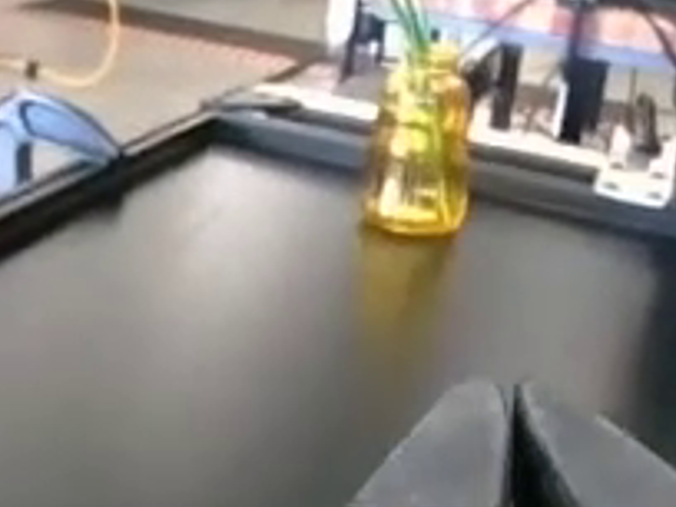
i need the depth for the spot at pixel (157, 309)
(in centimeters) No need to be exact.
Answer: approx. 53 centimeters
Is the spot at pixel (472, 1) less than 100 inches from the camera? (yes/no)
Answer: yes
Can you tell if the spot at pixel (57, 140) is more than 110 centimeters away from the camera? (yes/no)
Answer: no
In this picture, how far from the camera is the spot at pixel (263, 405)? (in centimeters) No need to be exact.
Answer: approx. 46 centimeters
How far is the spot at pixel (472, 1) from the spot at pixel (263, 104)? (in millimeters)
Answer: approx. 1020 millimeters
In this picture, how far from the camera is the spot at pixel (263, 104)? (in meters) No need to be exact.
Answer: approx. 0.83 meters
